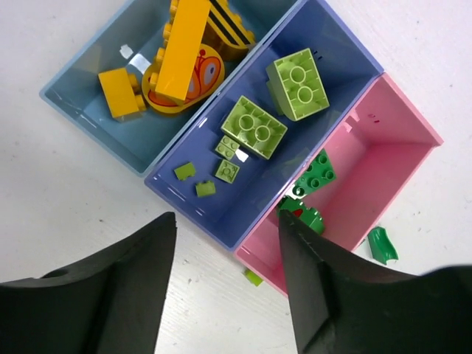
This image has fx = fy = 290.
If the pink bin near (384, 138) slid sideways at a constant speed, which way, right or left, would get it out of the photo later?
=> Left.
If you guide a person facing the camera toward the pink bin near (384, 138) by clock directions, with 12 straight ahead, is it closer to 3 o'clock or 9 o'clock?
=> 9 o'clock.
